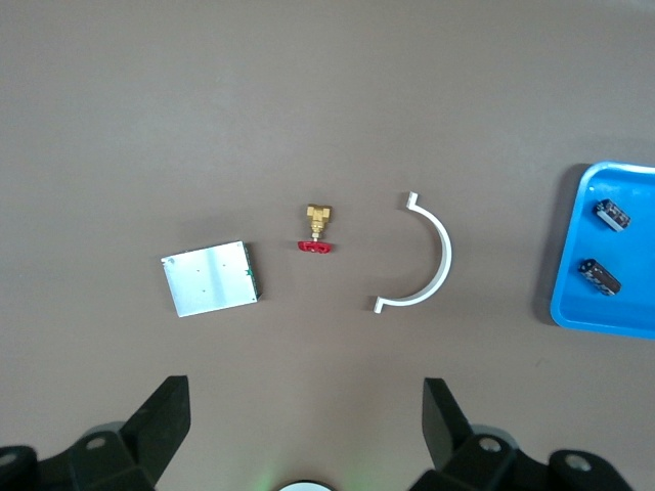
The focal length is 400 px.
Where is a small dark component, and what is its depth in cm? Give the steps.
Pixel: (592, 270)
Opposite edges: (582, 262), (616, 293)
Size in pixels = sqrt((616 - 582)**2 + (293 - 262)**2) = 46 px
True size ~ 7.1 cm
Depth = focal length * true size / size in pixels = 400 * 7.1 / 46 = 61.7 cm
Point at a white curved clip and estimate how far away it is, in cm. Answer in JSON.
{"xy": [435, 283], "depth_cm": 62.5}
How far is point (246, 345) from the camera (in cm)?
67.2
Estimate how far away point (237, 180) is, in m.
0.62
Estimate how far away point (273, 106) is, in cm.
60.3
